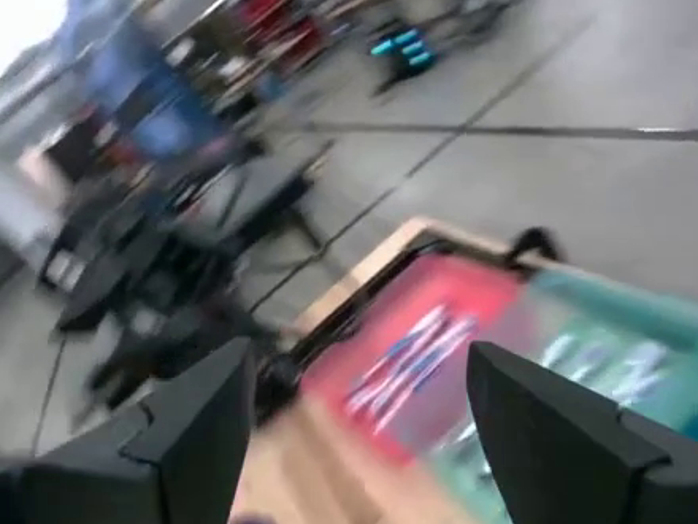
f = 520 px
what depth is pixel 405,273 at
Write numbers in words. Seventy-nine centimetres.
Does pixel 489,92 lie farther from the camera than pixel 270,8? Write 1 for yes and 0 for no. 0
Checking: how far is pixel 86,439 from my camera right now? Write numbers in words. Six centimetres.
